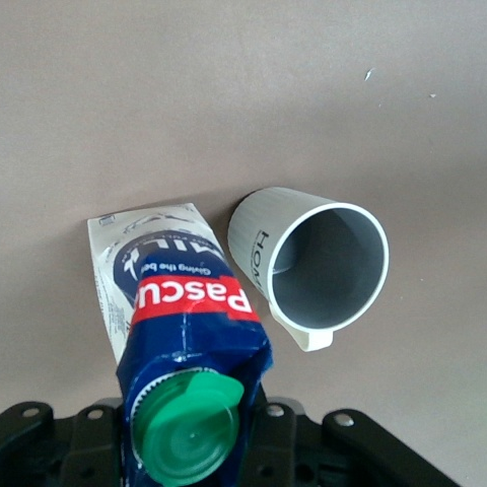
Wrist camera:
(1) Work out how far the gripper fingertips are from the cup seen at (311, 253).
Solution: The gap is 18.0 cm.
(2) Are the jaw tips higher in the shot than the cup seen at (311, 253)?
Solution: No.
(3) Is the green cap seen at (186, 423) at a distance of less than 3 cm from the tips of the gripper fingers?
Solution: No.
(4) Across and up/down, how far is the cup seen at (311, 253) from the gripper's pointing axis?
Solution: Shift 7.2 cm right and 4.4 cm up.
